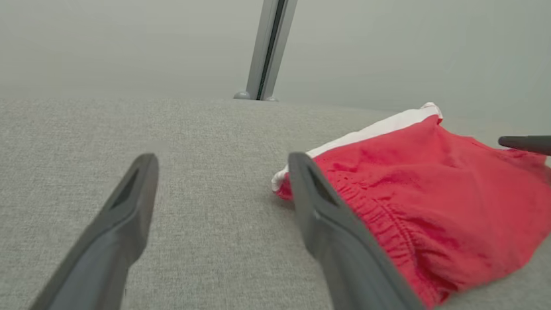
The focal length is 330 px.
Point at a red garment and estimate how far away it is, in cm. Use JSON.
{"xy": [456, 203], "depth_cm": 21.9}
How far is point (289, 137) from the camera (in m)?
0.340
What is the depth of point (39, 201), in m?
0.215
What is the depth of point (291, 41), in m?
0.685
